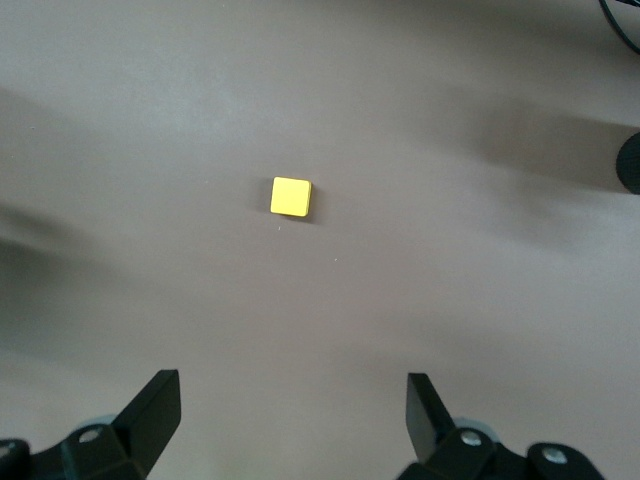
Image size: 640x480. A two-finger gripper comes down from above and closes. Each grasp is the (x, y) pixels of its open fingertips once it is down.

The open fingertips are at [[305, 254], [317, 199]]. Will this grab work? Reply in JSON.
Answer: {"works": false, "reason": "slips"}

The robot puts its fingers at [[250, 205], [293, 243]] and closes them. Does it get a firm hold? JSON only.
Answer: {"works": false, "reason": "misses"}

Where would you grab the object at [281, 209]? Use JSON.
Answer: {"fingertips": [[268, 193], [316, 199]]}

